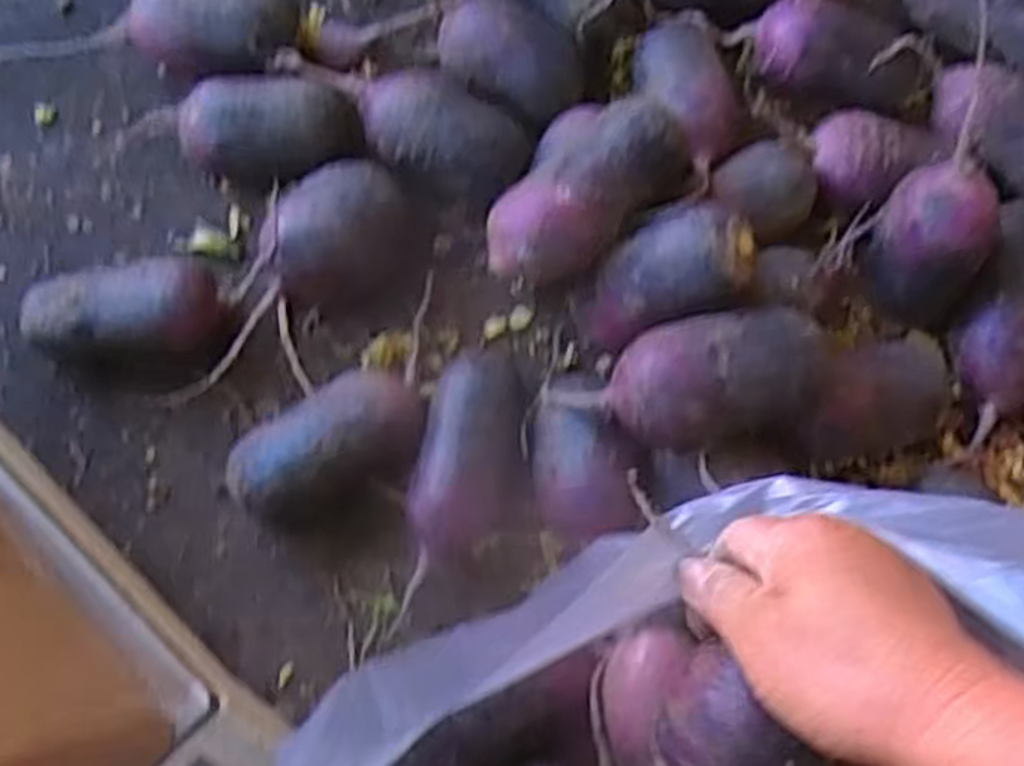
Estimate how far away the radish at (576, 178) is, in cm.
58.1
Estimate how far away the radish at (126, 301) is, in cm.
61.5
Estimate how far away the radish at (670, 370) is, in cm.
55.9
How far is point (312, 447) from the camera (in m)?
0.57
